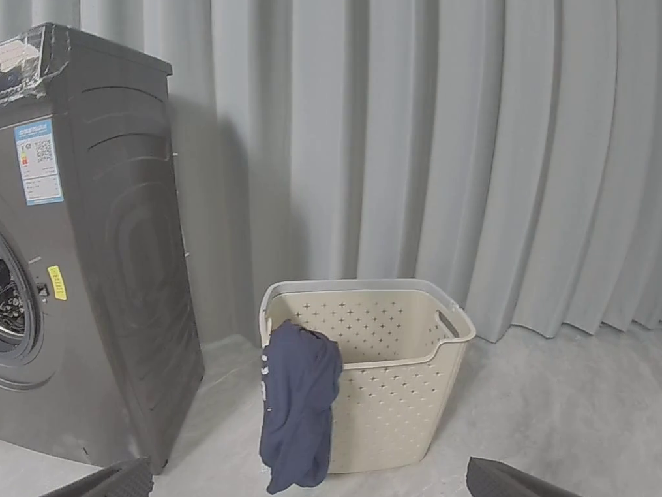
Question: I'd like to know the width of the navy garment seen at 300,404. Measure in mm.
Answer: That'd be about 107 mm.

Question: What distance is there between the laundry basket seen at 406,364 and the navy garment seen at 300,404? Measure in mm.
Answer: It comes to 195 mm.

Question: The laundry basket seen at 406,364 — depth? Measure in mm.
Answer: The camera is 550 mm from the laundry basket seen at 406,364.

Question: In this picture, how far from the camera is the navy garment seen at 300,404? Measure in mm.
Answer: Around 484 mm.

